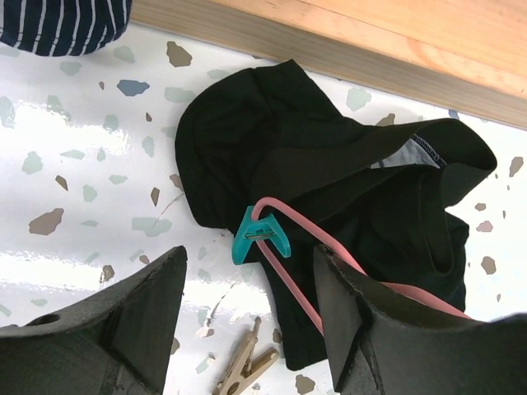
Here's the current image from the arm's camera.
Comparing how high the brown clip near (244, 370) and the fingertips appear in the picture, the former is lower.
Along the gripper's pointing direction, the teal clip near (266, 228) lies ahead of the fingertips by 23 mm.
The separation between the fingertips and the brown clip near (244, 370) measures 135 mm.
